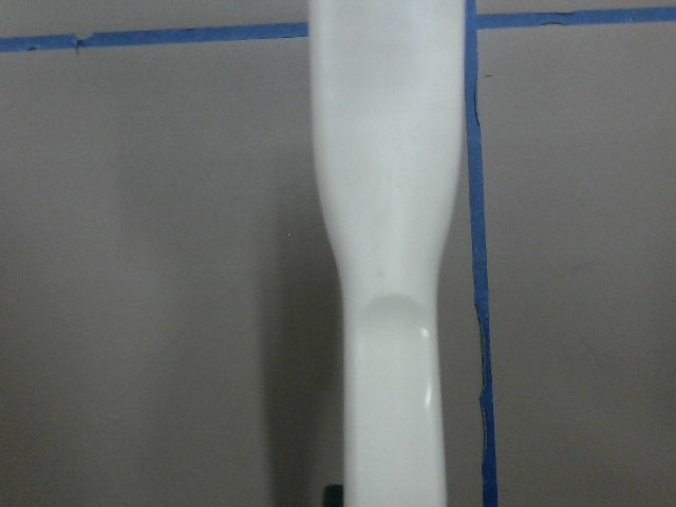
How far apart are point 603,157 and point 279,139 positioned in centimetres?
22.4

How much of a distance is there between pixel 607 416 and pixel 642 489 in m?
0.057

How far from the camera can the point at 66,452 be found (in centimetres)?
33.3

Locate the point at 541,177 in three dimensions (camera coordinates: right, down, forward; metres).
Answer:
(0.139, -0.051, 0.337)

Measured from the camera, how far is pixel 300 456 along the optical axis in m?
0.334

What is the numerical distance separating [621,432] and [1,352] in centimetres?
43.0

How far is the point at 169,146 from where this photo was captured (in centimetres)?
33.4

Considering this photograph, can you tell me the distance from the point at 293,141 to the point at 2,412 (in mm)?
272

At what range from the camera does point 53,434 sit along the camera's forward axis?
0.333 m

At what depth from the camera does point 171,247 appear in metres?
0.334

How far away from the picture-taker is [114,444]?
1.094 ft

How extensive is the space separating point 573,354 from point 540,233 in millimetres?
86

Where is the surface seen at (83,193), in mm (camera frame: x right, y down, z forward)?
(-175, -40, 334)

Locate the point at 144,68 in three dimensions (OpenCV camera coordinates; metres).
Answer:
(-0.134, -0.126, 0.334)

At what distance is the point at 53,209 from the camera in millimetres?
333

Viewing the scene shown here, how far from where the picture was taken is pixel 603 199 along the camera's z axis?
338mm

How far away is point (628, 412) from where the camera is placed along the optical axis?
33.7 cm

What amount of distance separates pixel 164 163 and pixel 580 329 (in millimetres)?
308
